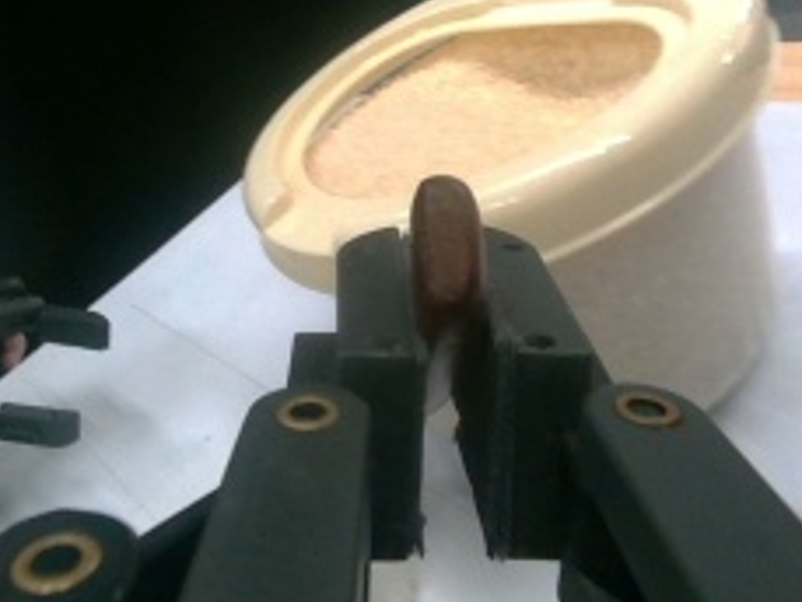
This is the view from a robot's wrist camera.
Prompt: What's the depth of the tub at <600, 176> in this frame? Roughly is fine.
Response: Close to 212 millimetres.

